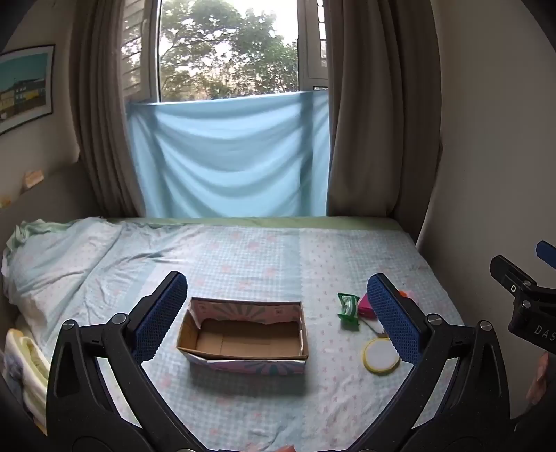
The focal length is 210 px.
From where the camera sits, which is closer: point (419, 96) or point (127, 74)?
point (419, 96)

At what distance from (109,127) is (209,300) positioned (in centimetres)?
111.0

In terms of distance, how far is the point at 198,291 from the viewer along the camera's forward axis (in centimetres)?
66.0

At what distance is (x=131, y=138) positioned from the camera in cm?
97.4

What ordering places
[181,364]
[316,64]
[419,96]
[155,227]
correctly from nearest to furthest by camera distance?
1. [181,364]
2. [419,96]
3. [316,64]
4. [155,227]

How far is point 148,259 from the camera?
2.579 ft

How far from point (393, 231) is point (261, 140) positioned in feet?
2.543

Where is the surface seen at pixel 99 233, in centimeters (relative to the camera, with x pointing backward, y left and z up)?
(-83.8, 93.7, -9.8)

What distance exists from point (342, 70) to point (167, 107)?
2.879ft

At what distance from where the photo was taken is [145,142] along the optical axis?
992 millimetres

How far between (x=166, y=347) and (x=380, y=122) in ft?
3.555

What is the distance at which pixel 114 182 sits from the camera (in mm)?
1047

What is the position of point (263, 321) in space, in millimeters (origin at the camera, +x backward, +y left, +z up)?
(-553, 38, -303)

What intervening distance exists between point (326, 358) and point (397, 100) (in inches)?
37.88

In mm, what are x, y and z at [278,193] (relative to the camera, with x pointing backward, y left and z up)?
(-1139, -4, 112)

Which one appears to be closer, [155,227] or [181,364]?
[181,364]

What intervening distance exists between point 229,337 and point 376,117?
0.934m

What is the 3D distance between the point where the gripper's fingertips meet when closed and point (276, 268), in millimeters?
649

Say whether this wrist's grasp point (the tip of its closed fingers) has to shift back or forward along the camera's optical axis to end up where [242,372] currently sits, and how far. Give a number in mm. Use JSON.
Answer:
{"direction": "forward", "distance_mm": 291}

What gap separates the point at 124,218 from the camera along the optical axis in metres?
1.081

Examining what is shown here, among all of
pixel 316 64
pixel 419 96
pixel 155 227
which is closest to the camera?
pixel 419 96

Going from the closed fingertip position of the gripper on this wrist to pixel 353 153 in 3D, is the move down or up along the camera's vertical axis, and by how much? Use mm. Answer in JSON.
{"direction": "up", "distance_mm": 297}

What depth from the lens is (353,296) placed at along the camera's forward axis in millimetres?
570

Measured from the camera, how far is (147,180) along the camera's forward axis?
108.6 centimetres

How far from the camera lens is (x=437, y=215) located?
0.802m

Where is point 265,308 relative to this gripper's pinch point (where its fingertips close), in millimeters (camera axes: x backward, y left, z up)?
(-399, 31, -212)

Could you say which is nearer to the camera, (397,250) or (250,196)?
(397,250)
